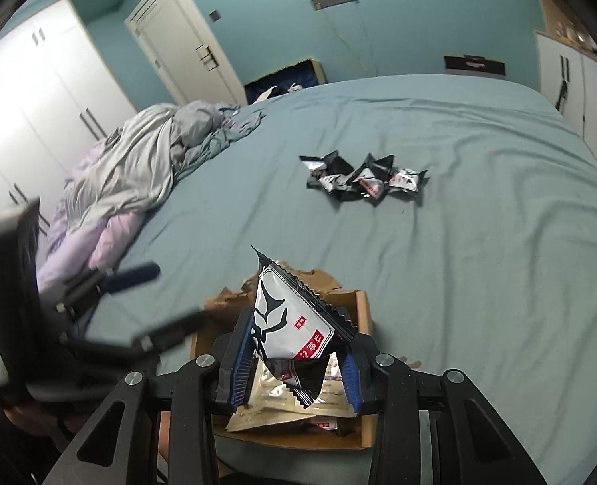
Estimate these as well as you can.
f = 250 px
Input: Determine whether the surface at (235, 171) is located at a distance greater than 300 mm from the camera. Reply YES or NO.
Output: YES
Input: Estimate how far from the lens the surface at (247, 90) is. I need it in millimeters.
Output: 1798 mm from the camera.
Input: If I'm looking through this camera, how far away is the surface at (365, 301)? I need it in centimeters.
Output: 19.0 cm.
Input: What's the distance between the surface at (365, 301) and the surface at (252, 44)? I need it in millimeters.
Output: Somewhere around 2147 mm.
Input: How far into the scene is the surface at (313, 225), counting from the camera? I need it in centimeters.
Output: The camera is 36.8 cm from the surface at (313, 225).
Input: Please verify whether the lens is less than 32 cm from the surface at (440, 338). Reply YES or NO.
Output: YES
